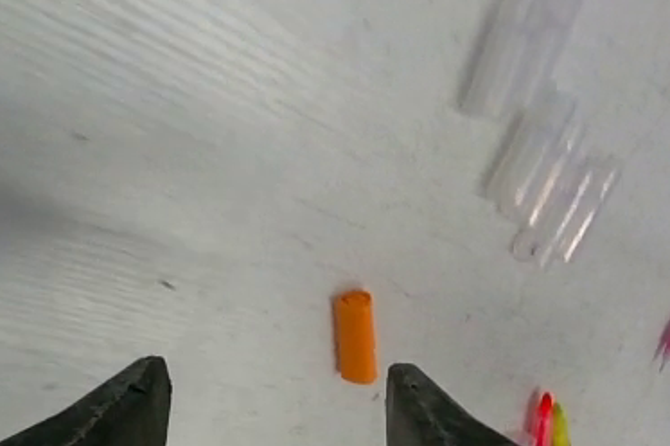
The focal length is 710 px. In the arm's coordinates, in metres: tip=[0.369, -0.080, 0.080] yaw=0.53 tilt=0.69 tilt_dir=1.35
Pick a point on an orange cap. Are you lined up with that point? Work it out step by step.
Orange cap: pixel (354, 326)
Going straight down, the gripper lands at: (171, 280)
Error right in the image: about 0.058 m
Error up in the image: about -0.025 m
Image right, in the arm's axes = (cos(yaw), sin(yaw)) = (cos(0.53), sin(0.53)) = (0.863, 0.506)
Image up, in the arm's axes = (-sin(yaw), cos(yaw)) = (-0.506, 0.863)
Move = error right * image right + error up * image up = 0.058 * (0.863, 0.506) + (-0.025) * (-0.506, 0.863) = (0.063, 0.008) m
Target = tip + move = (0.369, -0.080) + (0.063, 0.008) = (0.432, -0.072) m
Length of the move = sqrt(0.063^2 + 0.008^2) = 0.064 m
Lined up (within 0.02 m)? 0.064 >= 0.02, so no
